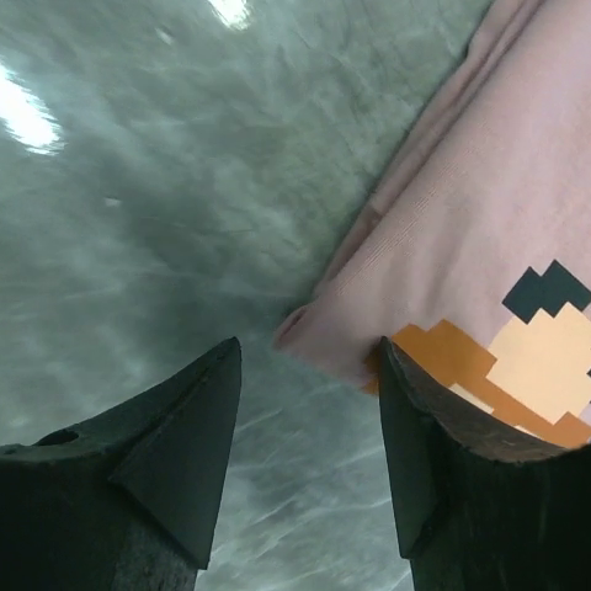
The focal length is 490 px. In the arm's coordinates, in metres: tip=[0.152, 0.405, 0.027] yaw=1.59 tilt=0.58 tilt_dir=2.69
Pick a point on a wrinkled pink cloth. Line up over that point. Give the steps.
Wrinkled pink cloth: at (554, 163)
Spot straight below the gripper: (307, 352)
Gap right in the picture ≈ 0.072 m
Gap up in the picture ≈ 0.056 m
Picture right, in the arm's axes = (cos(yaw), sin(yaw)) = (cos(1.59), sin(1.59)) = (-0.019, 1.000)
Picture up, in the arm's axes = (-sin(yaw), cos(yaw)) = (-1.000, -0.019)
Move = gap right · picture right + gap up · picture up = 0.072 · (-0.019, 1.000) + 0.056 · (-1.000, -0.019) = (-0.057, 0.071) m
Goal = tip + move = (0.152, 0.405) + (-0.057, 0.071) = (0.095, 0.476) m
Length of the move = √((-0.057)² + 0.071²) = 0.091 m
Already lined up (within 0.02 m)? 0.091 ≥ 0.02, so no
